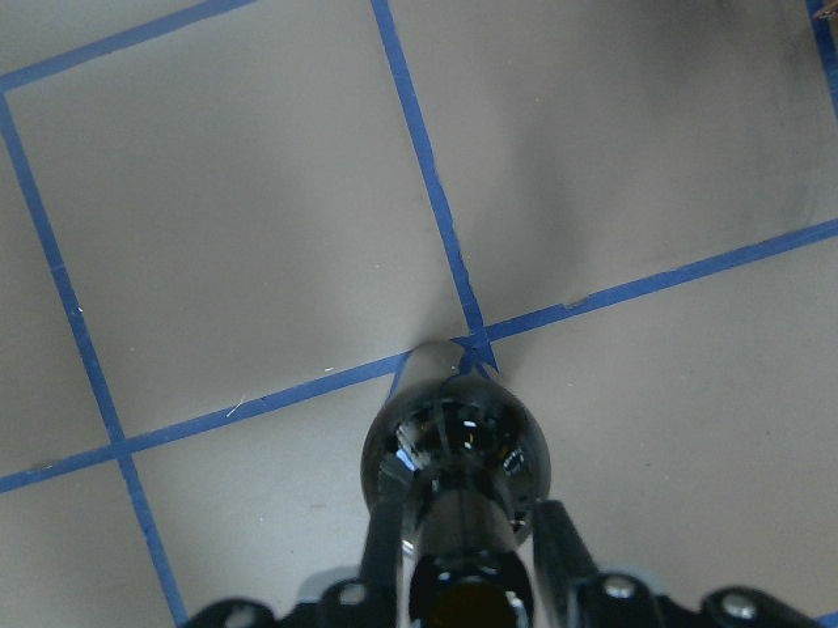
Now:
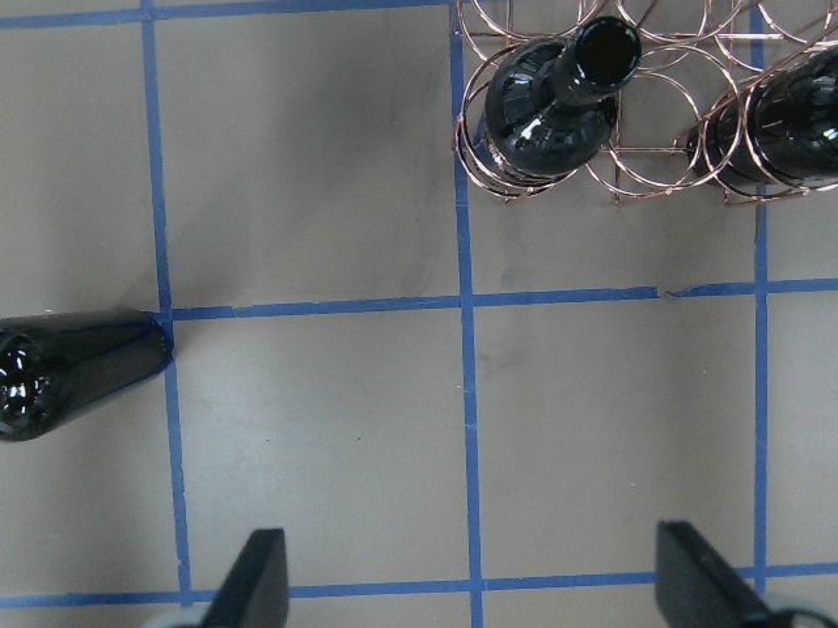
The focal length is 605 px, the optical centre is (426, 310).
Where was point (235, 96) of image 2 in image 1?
[505, 29]
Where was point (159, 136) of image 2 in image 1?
[418, 109]
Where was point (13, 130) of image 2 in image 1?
[231, 152]
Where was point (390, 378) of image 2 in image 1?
[793, 343]
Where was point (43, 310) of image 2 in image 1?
[322, 371]
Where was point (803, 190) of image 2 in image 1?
out of view
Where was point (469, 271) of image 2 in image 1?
out of view
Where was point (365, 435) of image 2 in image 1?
[775, 425]
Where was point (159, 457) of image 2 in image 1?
hidden
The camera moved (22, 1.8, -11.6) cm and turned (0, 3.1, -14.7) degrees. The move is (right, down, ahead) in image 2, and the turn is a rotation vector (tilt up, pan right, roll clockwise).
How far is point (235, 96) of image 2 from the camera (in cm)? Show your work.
Same point in image 1: (505, 29)
Lens distortion: small
With the camera's turn undone = (505, 29) rotated by (0, -3.1, 14.7) degrees = (540, 56)
Parallax in x = 540 - 235 = 305 px
Pixels from centre = 540 - 426 = 114 px
Depth = (focal length · move right - pixels from centre · move ahead) / parallax = (605 · 22 - 114 · (-11.6)) / 305 = (13310 - (-1322.4)) / 305 = 14632.4 / 305 = 48.0 cm
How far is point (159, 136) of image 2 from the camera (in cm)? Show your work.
Same point in image 1: (418, 109)
Lens distortion: small
With the camera's turn undone = (418, 109) rotated by (0, -3.1, 14.7) degrees = (437, 109)
Parallax in x = 437 - 159 = 278 px
Pixels from centre = 437 - 426 = 11 px
Depth = (focal length · move right - pixels from centre · move ahead) / parallax = (605 · 22 - 11 · (-11.6)) / 278 = (13310 - (-127.6)) / 278 = 13437.6 / 278 = 48.3 cm
